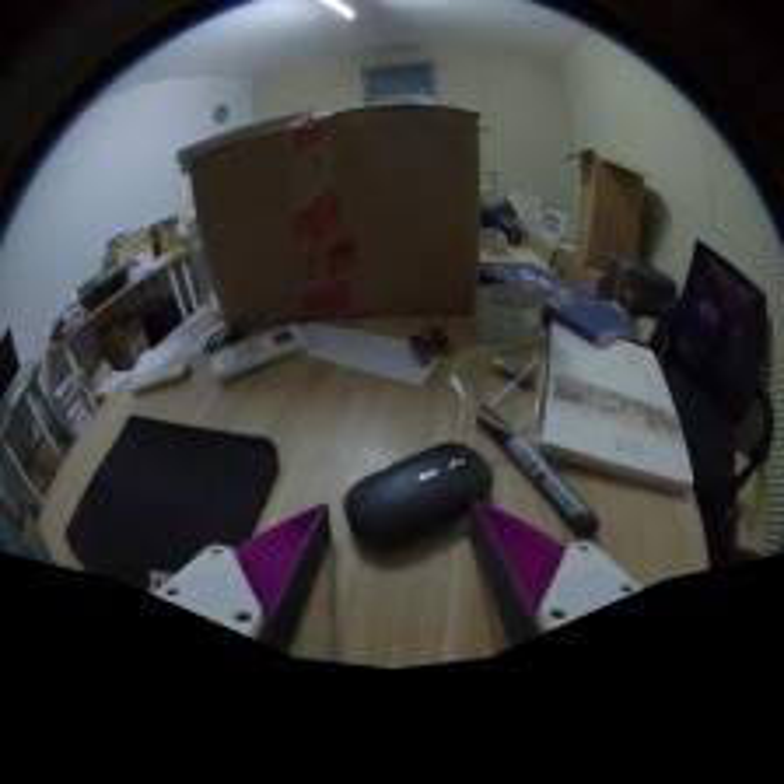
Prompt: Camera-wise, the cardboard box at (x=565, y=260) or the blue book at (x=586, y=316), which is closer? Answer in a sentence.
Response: It's the blue book.

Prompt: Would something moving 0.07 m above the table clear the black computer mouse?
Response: Yes.

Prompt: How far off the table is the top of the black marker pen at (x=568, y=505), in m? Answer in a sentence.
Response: It reaches 0.016 m.

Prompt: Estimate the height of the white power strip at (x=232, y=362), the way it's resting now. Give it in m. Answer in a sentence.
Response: It stands 0.020 m high.

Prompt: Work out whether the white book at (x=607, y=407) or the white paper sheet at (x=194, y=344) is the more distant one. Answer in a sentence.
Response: The white paper sheet is further away.

